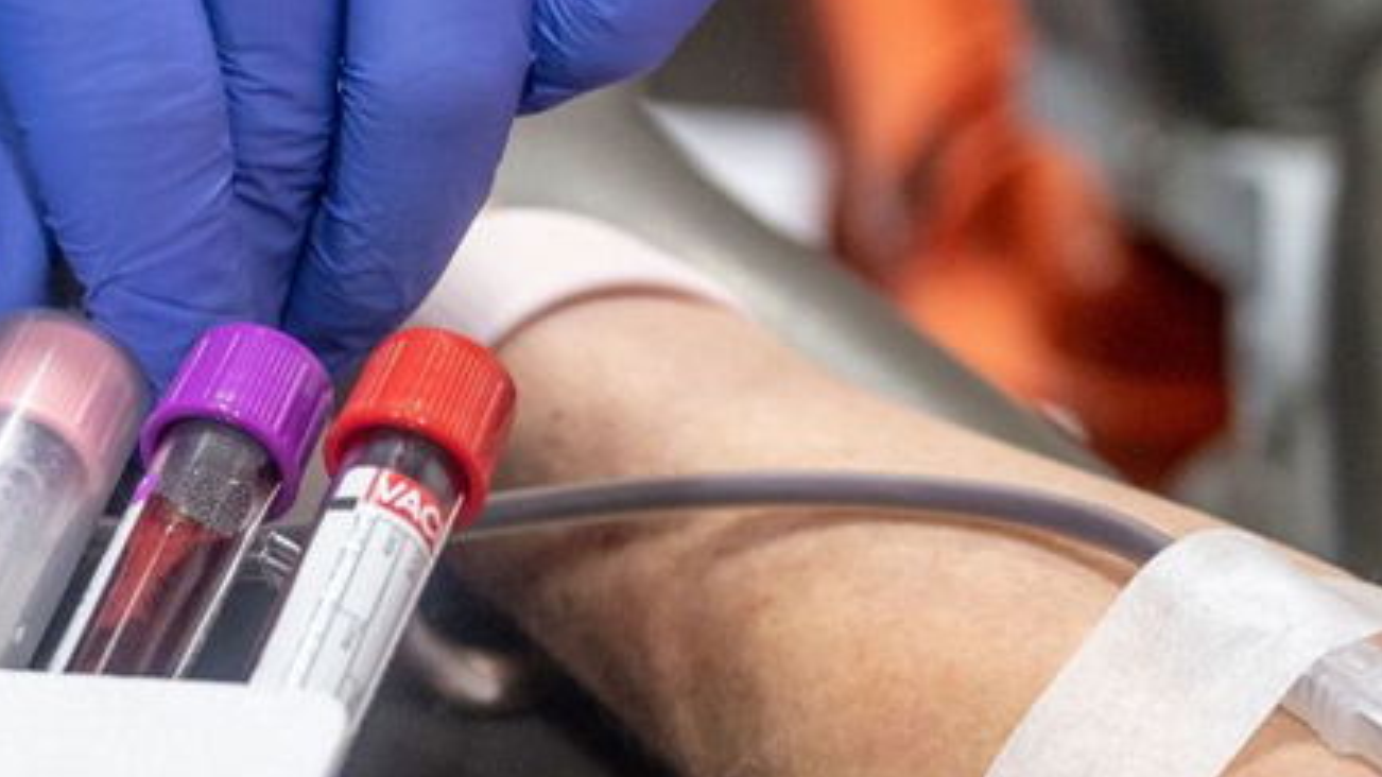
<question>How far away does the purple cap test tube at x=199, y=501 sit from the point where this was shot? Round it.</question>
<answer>0.54 metres.</answer>
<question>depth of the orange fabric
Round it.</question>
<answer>1.20 metres.</answer>
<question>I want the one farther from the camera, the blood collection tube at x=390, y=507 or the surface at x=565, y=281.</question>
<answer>The surface at x=565, y=281.</answer>
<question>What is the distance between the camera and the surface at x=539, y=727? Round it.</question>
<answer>0.62 metres.</answer>
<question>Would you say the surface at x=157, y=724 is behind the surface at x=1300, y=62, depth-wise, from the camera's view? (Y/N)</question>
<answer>N.</answer>
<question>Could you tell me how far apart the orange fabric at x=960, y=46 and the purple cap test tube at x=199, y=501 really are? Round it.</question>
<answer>0.70 metres.</answer>
